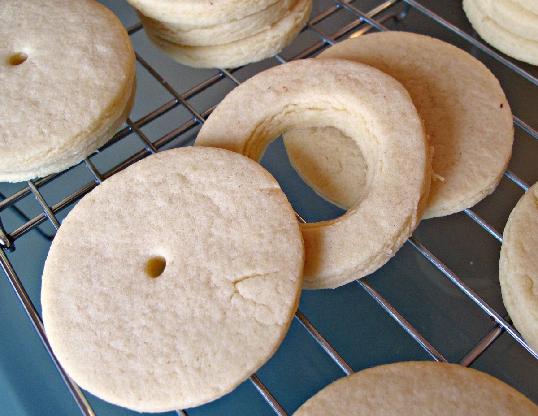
The ring-shaped cookie near (360,121) and the round sugar cookie near (172,280): which is further from the camera?
the ring-shaped cookie
Along the optical axis, what's the offset from the point at (75,313) to the point at (402,46)?
approx. 5.3 cm
Need depth of the point at (408,166) from the camera.
approx. 20.2 cm
